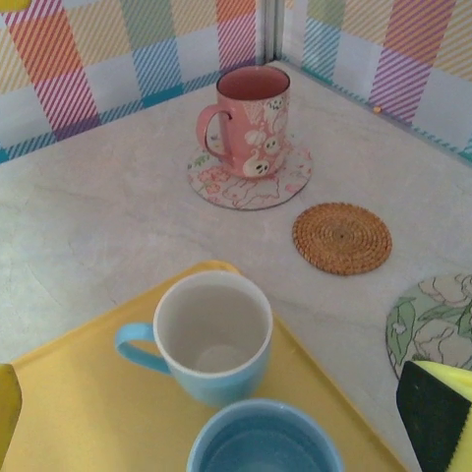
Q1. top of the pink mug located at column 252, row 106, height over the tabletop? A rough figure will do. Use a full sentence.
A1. Measured up from the tabletop, the highest point of the pink mug located at column 252, row 106 is at 12 centimetres.

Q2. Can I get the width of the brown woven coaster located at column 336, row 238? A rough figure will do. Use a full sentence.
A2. To grasp the brown woven coaster located at column 336, row 238, the gripper must open about 11 centimetres.

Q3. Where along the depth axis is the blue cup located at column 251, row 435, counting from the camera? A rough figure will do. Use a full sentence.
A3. As far as I can tell, the blue cup located at column 251, row 435 is 30 centimetres from the camera.

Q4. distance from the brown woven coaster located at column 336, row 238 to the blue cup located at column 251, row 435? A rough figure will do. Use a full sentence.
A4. The distance separating the brown woven coaster located at column 336, row 238 and the blue cup located at column 251, row 435 is roughly 23 centimetres.

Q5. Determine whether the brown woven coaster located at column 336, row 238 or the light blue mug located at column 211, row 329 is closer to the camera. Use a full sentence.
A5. In the depth comparison of the brown woven coaster located at column 336, row 238 and the light blue mug located at column 211, row 329, the closer one is the light blue mug.

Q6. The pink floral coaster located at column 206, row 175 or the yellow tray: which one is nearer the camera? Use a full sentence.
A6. Between the yellow tray and the pink floral coaster located at column 206, row 175, the nearer to the camera turns out to be the yellow tray.

